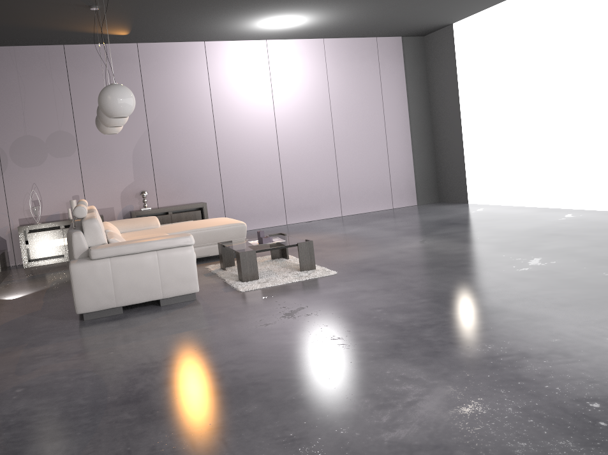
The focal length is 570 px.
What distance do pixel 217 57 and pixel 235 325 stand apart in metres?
6.00

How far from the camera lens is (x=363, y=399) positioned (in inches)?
95.1

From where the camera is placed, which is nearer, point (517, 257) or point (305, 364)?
point (305, 364)

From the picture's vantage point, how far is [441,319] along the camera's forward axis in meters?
3.38

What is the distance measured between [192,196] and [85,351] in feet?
17.5

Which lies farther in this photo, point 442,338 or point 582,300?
point 582,300

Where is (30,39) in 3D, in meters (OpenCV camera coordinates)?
(-3.61, -2.49, 7.42)

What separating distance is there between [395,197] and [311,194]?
1607mm

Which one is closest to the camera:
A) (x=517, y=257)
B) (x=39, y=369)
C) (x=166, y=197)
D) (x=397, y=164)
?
(x=39, y=369)

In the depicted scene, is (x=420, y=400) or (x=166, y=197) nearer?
(x=420, y=400)

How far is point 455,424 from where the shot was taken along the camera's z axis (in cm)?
211

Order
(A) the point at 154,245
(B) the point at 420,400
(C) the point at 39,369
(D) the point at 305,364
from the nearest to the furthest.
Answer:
(B) the point at 420,400
(D) the point at 305,364
(C) the point at 39,369
(A) the point at 154,245

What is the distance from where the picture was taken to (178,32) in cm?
786

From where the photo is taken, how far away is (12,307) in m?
5.12

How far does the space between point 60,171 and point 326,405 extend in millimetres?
6831

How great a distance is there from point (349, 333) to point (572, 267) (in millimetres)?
2054

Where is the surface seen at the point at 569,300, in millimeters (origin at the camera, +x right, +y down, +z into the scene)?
(1629, 447, 3467)

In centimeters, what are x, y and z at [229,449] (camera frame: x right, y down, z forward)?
(-27, 82, 212)

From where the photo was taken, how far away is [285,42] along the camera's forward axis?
905 centimetres

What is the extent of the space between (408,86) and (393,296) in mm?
6740

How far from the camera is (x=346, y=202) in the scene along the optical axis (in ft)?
31.6

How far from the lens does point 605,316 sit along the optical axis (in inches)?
122

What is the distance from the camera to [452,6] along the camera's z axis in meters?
7.97
